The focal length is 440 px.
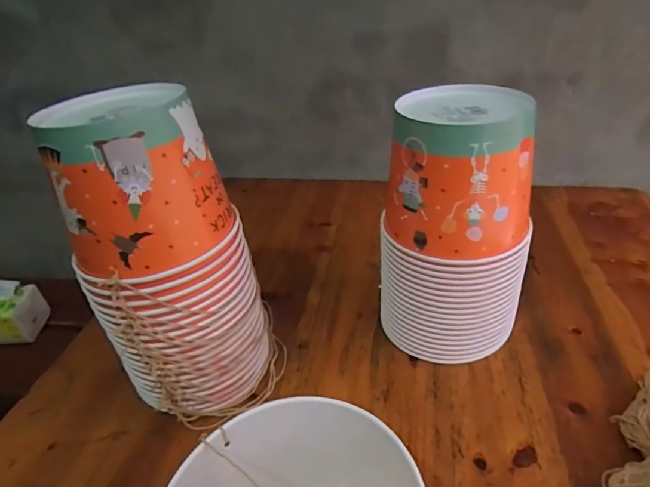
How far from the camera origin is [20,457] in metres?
0.460

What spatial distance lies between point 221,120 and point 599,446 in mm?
837

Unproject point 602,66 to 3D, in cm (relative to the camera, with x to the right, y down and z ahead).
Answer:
(49.8, -31.8, 79.4)

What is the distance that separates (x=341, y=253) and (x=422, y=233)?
297 mm

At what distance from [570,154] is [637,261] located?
12.86 inches

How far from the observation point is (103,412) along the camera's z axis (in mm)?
505

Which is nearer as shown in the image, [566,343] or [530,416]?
[530,416]

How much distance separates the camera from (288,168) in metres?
0.998

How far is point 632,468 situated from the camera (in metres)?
0.382

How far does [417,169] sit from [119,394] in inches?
16.63

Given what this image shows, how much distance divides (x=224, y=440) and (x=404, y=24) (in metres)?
0.742

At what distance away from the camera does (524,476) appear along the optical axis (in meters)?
0.402

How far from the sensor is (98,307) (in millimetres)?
431

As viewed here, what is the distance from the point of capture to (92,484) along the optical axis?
43.4 cm

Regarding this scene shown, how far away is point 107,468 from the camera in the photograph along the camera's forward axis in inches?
17.59

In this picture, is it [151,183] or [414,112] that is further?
[414,112]

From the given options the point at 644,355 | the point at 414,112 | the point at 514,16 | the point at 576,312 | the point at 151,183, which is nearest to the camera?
the point at 151,183

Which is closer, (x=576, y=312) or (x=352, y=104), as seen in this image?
(x=576, y=312)

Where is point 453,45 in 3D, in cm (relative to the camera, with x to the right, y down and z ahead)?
(23.1, -35.9, 79.9)

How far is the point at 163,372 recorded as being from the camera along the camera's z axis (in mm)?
442

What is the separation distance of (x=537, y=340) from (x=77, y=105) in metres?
0.553

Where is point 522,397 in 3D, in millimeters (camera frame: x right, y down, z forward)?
(209, 163, 469)

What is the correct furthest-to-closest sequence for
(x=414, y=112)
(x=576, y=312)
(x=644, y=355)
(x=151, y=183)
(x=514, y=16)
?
(x=514, y=16) → (x=576, y=312) → (x=644, y=355) → (x=414, y=112) → (x=151, y=183)
